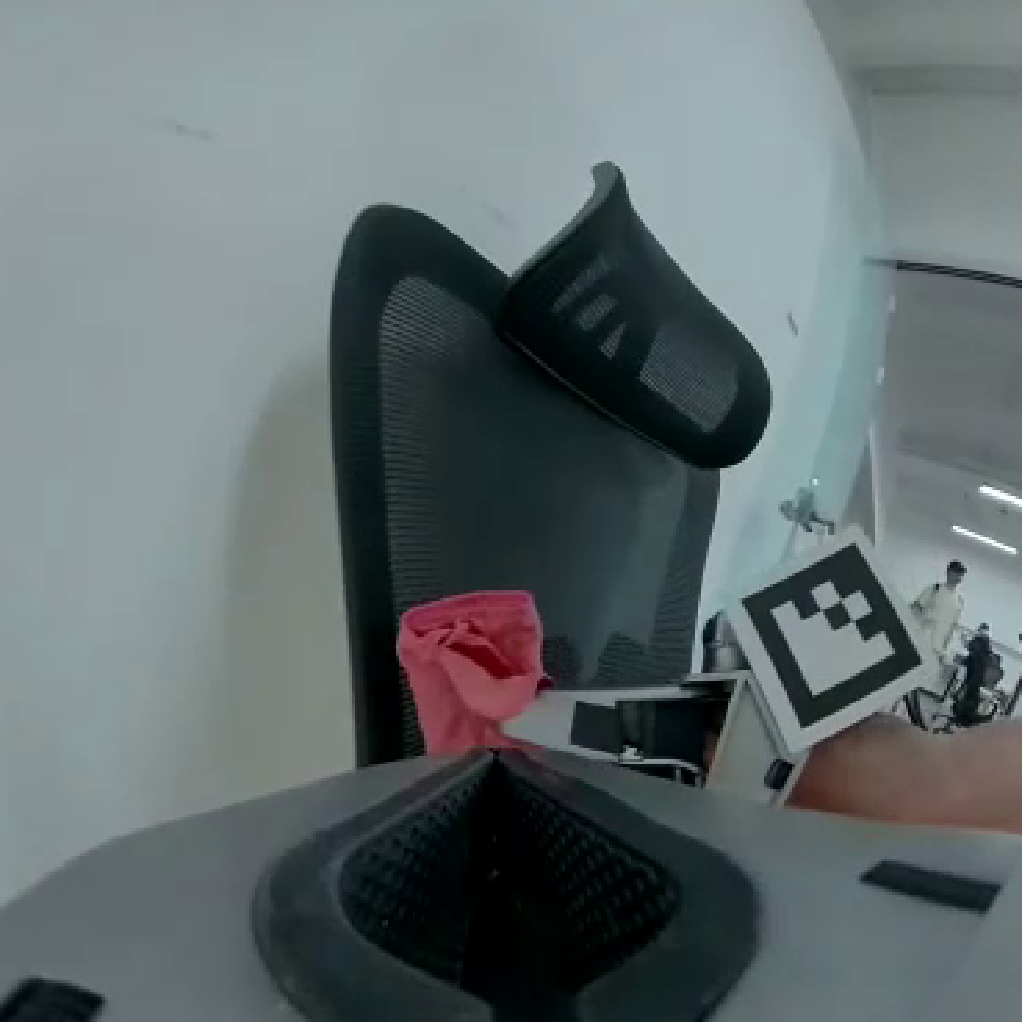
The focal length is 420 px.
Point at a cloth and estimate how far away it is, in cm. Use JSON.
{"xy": [466, 660], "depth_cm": 19.6}
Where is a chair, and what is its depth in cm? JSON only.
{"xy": [491, 502], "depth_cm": 29.5}
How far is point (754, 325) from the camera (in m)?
0.672
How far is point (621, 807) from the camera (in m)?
0.074
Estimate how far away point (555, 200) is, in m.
0.364
